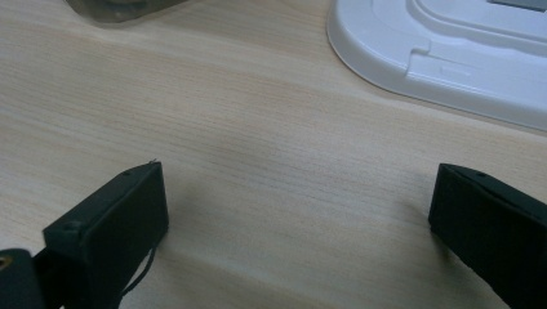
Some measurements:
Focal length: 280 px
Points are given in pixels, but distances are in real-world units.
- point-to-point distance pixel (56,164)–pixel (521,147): 183 mm.
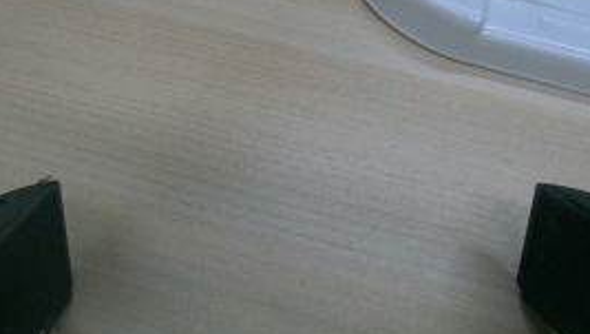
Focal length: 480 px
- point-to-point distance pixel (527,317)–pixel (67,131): 107 mm.
